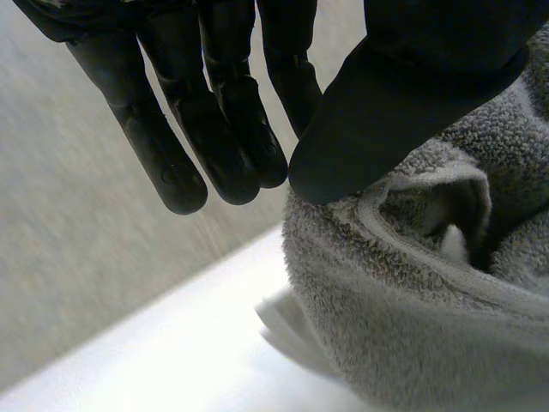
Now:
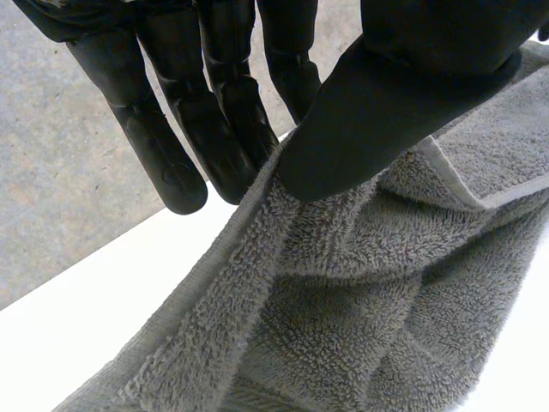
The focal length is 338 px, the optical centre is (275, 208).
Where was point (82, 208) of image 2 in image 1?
[84, 294]
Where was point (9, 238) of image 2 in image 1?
[8, 326]
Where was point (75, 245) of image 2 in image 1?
[73, 333]
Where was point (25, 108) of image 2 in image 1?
[41, 200]
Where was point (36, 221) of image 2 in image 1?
[37, 308]
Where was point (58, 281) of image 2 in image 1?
[50, 374]
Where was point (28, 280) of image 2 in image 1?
[21, 370]
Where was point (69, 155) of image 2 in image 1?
[76, 243]
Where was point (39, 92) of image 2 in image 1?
[56, 185]
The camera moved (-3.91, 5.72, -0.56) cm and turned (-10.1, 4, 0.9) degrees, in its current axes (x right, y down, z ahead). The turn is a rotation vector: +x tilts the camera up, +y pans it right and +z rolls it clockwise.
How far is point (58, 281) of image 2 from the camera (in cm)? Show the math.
Match in image 1: (50, 374)
Lens distortion: small
With the camera's turn undone = (50, 374) rotated by (10.1, -4, -0.9) degrees = (34, 315)
Disparity in y = 315 - 281 = 34 px
Pixels from centre = 315 - 208 = 107 px
Depth = (focal length * move down - pixels from centre * move ahead) / disparity = (338 * 5.72 - 107 * (-0.56)) / 34 = (1933.36 - (-59.92)) / 34 = 1993.28 / 34 = 58.6 cm
